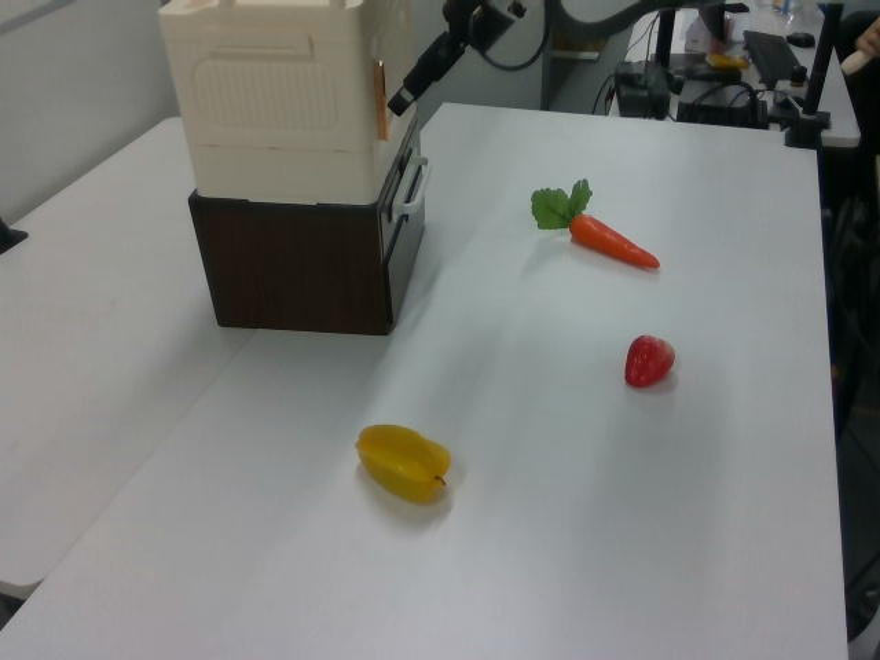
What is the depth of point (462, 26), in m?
0.966
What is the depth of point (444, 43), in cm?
98.0
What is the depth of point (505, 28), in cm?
97.6
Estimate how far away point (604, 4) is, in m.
0.818
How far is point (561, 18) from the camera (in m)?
0.844
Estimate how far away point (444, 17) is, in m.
0.975
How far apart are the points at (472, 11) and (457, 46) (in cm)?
4.3
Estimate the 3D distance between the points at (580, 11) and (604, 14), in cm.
2.3
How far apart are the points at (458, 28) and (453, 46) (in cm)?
2.1
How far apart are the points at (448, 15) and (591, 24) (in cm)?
20.6
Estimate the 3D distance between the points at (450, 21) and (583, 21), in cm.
19.7
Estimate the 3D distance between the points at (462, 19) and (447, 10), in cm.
2.5
